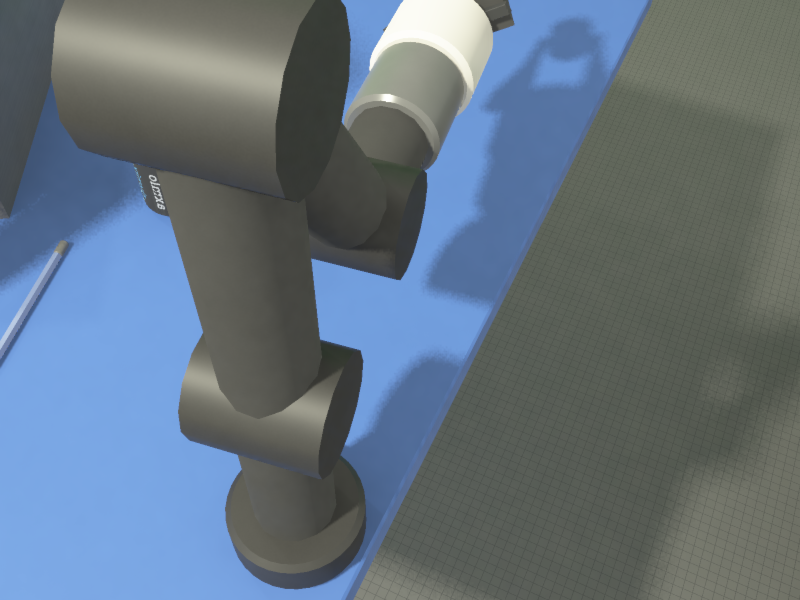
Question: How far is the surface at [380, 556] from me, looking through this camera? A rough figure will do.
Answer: ~1304 millimeters

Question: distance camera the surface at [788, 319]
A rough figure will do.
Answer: ~1590 millimeters

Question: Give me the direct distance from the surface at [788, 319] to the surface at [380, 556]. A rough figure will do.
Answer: ~871 millimeters

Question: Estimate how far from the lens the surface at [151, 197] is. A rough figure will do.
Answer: ~715 millimeters

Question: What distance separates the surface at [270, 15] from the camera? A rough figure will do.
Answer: ~248 millimeters

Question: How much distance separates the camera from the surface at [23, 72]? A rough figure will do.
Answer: ~774 millimeters

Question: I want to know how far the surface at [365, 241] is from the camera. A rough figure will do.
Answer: ~482 millimeters

